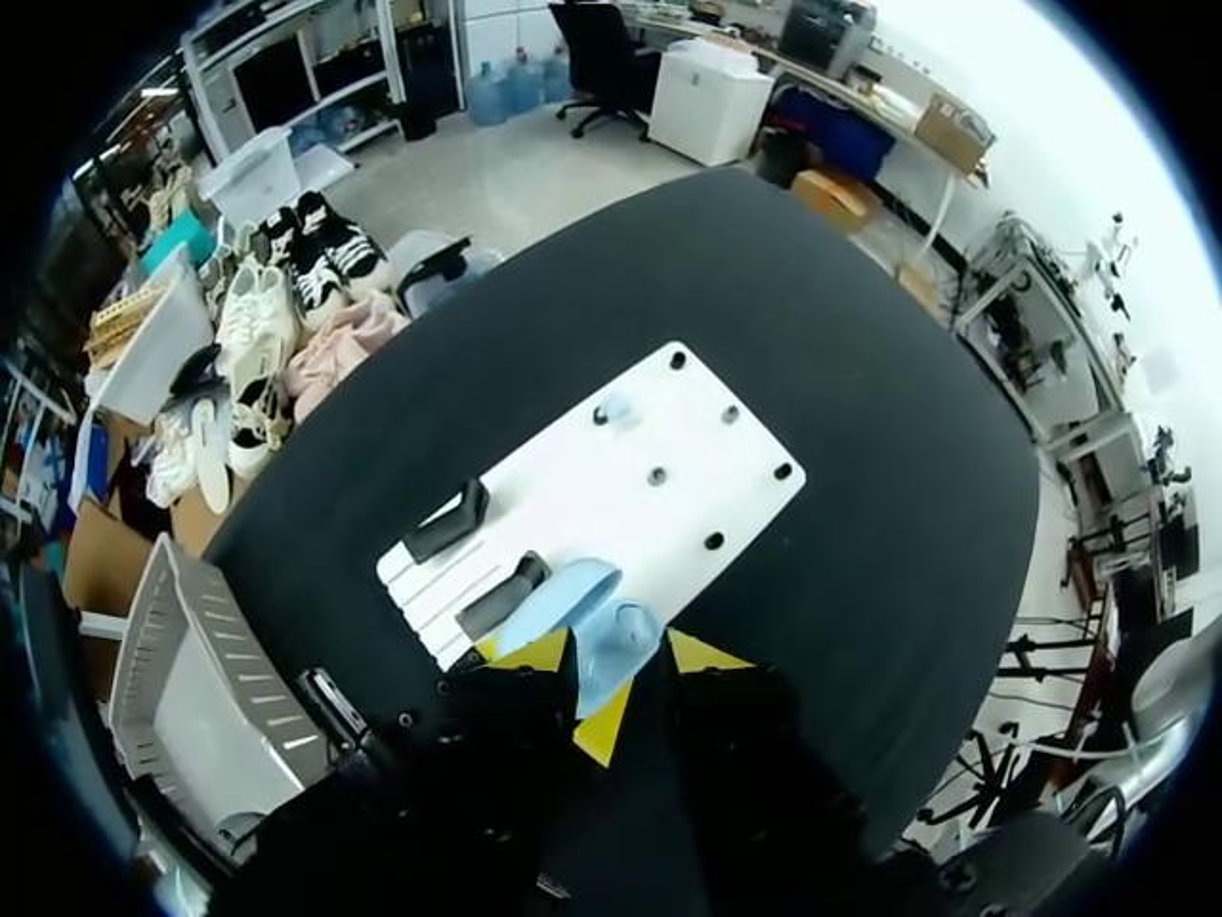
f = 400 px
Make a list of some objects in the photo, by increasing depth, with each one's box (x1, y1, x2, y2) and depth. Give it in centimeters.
1. white plastic board: [376, 344, 806, 671], 28.4 cm
2. black and white sneaker: [290, 237, 349, 332], 54.2 cm
3. black and white sneaker: [296, 191, 395, 298], 56.5 cm
4. white plastic bin: [388, 231, 504, 319], 125.7 cm
5. cardboard box: [790, 168, 882, 235], 147.2 cm

